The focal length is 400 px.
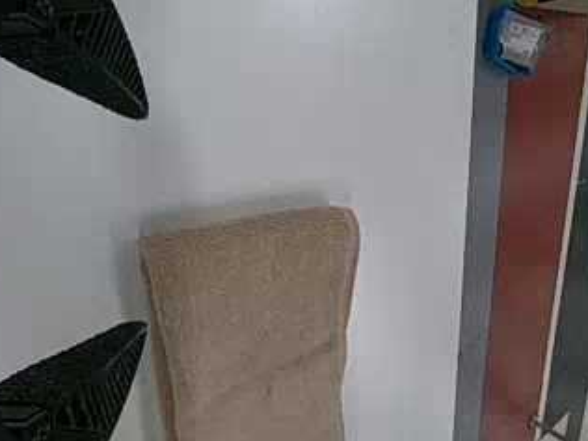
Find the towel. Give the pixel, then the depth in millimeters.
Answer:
(257, 324), 321 millimeters

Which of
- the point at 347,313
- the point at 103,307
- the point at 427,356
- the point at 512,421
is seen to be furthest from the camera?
the point at 512,421

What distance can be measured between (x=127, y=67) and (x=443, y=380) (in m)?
0.540

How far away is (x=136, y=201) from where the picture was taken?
0.270m

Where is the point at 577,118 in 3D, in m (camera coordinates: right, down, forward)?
(1.740, -0.628, 2.391)

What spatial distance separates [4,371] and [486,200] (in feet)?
6.944

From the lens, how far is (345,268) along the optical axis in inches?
13.99

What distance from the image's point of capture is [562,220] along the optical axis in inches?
100.83

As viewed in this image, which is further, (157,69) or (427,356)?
(427,356)

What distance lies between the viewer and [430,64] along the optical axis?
1.304 feet

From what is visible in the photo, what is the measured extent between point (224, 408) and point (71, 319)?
134 millimetres

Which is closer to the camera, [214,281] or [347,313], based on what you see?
[214,281]

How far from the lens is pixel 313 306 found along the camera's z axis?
34.9 cm

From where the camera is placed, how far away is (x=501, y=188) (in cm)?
206.9

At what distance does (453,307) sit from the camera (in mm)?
512

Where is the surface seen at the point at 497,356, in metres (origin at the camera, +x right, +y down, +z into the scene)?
(1.263, 0.843, 2.442)

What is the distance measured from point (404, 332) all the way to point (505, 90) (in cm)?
185.9

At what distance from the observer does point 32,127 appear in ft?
0.755
